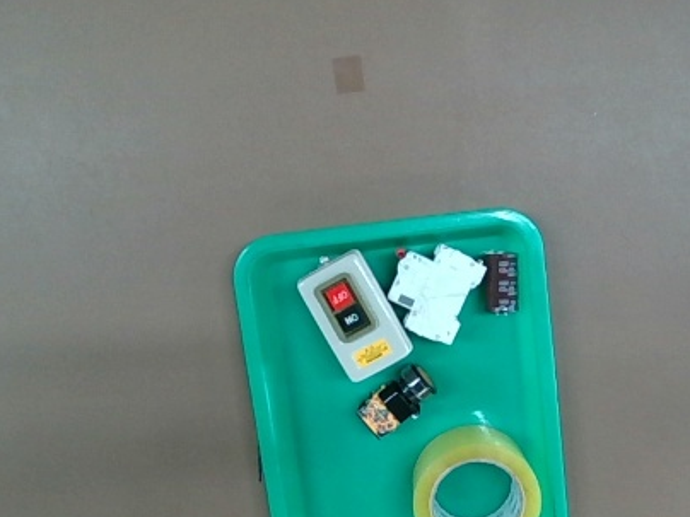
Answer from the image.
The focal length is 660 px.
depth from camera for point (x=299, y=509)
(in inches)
23.3 inches
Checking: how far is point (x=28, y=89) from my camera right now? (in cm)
58.4 centimeters
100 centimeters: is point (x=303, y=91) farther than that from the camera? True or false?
False
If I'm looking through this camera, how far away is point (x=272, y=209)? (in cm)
57.8 centimeters
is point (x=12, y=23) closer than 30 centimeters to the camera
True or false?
False
